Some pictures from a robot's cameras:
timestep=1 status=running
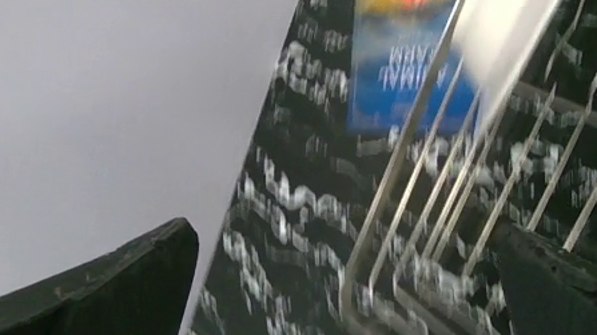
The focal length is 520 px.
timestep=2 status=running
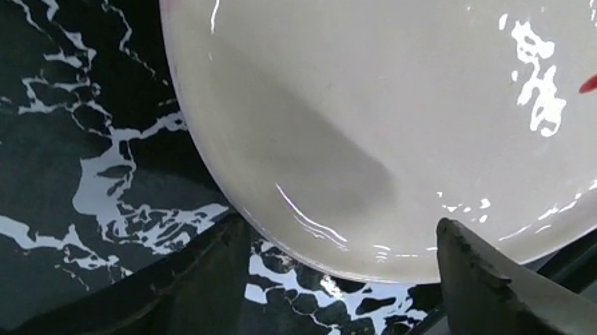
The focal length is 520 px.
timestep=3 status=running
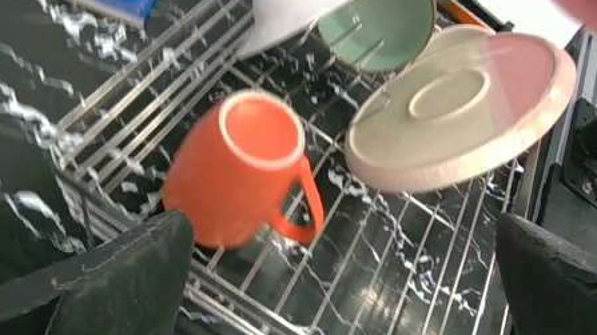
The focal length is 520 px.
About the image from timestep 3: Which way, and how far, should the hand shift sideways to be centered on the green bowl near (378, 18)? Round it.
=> Right 3 cm
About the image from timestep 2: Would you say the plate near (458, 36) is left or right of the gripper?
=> Right
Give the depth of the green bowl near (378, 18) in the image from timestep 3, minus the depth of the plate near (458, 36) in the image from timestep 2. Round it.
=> 41 cm
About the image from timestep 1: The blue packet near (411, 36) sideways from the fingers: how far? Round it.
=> Right 6 cm
